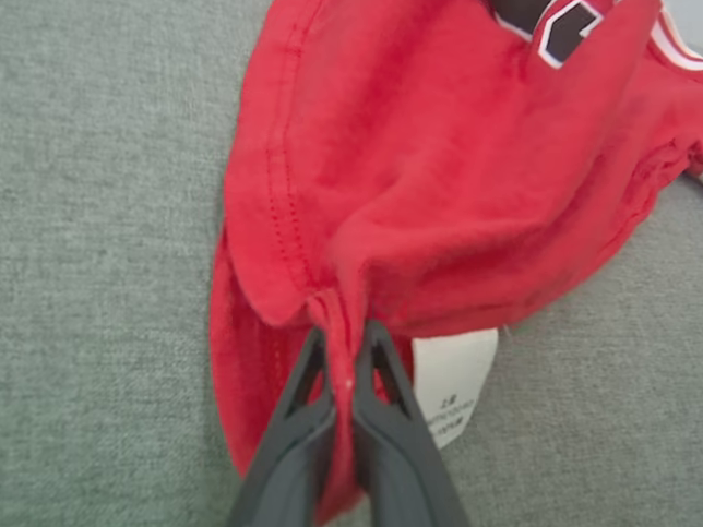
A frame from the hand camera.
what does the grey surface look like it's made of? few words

woven fabric

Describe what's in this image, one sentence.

A dark two-fingered gripper pinches a red garment with black and white lettering and a white tag, over a grey fabric surface.

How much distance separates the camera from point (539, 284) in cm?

Roughly 15.0 cm

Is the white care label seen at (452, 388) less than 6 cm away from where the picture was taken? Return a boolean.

False

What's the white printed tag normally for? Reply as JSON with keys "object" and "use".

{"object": "white printed tag", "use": "giving information about the garment"}

